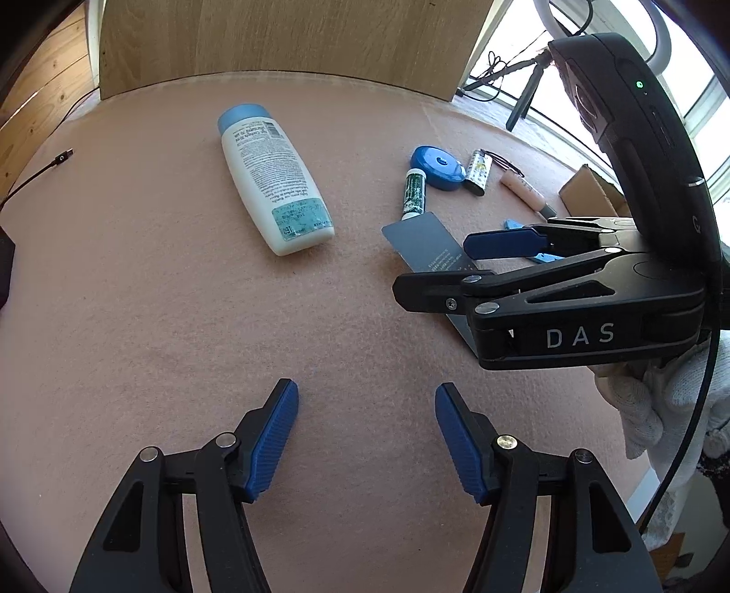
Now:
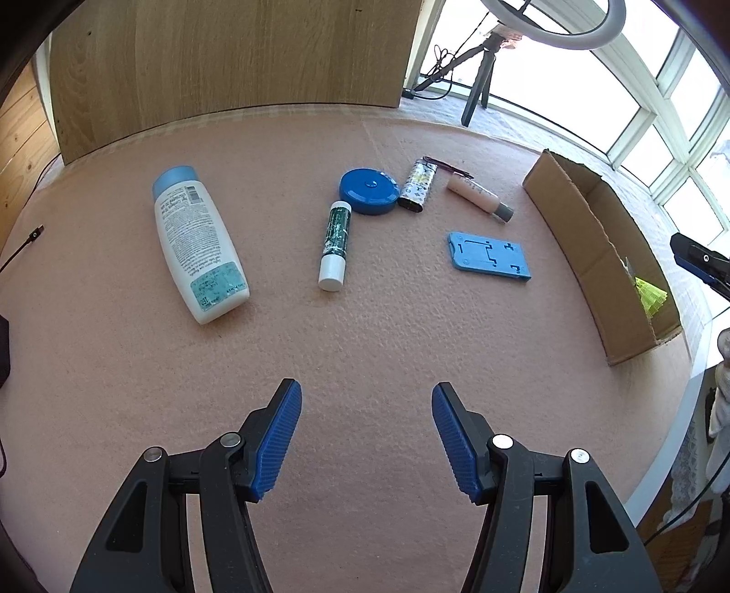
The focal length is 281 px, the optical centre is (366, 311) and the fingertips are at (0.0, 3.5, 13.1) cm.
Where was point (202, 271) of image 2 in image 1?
[287, 200]
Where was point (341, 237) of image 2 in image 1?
[422, 200]
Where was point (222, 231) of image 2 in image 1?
[305, 170]
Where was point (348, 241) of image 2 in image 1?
[425, 206]
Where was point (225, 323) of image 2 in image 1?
[301, 260]
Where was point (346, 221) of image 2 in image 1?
[423, 187]
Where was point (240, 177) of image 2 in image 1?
[311, 130]
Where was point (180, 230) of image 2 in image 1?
[260, 158]
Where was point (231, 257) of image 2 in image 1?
[316, 195]
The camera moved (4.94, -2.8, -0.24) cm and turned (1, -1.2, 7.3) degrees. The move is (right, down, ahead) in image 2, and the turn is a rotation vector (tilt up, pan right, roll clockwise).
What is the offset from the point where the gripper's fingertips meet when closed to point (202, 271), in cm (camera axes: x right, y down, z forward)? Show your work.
Match in image 1: (287, 200)
Lens distortion: too large to triangulate
Depth: about 14.3 cm
Right of the camera: about -9.6 cm
Down from the camera: about -2.3 cm
Offset = (right, down, depth) - fingertips = (-9.6, -2.3, 14.3) - (0.0, 3.5, 13.1) = (-9.6, -5.8, 1.2) cm
Between the fingers? no
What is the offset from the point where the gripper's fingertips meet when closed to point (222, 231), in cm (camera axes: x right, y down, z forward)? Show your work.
Match in image 1: (305, 170)
Lens distortion: too large to triangulate
Depth: about 16.2 cm
Right of the camera: about -9.5 cm
Down from the camera: about -5.2 cm
Offset = (right, down, depth) - fingertips = (-9.5, -5.2, 16.2) - (0.0, 3.5, 13.1) = (-9.5, -8.7, 3.1) cm
Between the fingers? no
